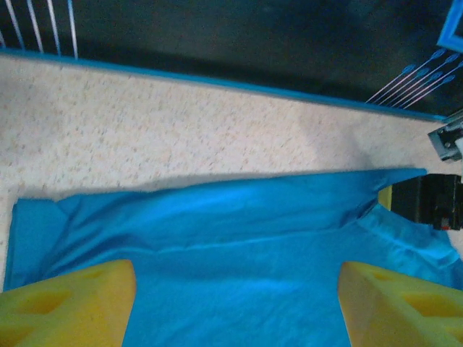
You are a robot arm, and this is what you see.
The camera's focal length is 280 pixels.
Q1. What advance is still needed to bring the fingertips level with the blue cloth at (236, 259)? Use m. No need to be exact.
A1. 0.17 m from the fingertips.

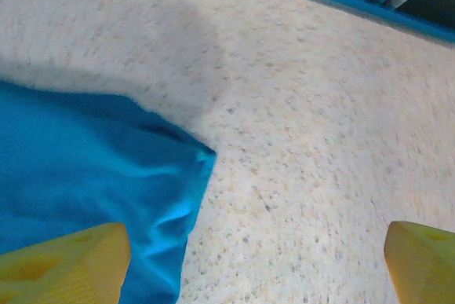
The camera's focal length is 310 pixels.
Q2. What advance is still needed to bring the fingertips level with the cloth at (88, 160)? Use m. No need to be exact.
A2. 0.08 m from the fingertips.

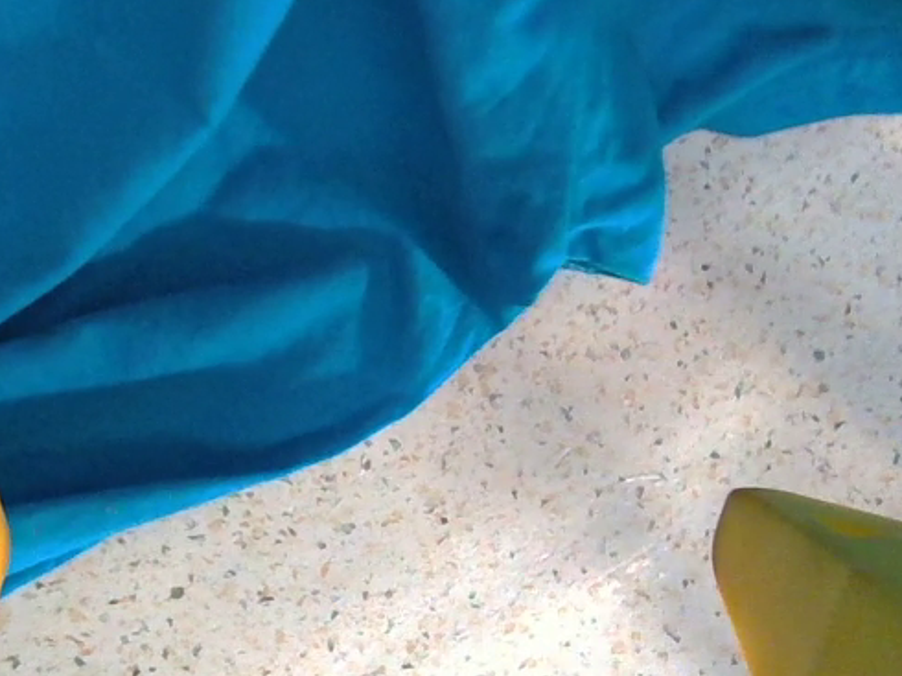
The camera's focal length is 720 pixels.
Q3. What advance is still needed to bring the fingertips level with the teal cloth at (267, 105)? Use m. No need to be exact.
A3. 0.14 m from the fingertips.

